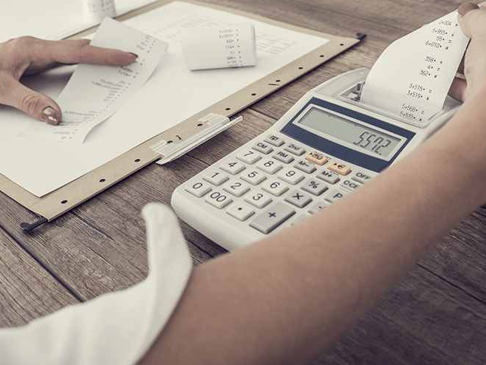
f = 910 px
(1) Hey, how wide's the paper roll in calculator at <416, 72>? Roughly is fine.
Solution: ~2 inches
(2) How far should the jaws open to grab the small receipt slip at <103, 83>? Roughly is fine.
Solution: ~2 inches
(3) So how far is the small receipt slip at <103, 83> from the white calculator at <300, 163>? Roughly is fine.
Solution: ~9 inches
